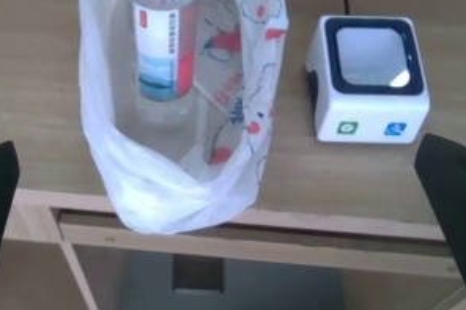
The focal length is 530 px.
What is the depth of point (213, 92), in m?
0.533
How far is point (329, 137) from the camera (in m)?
0.490
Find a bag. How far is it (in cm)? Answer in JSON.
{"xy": [178, 194], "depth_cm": 39.7}
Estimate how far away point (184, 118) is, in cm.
51.3
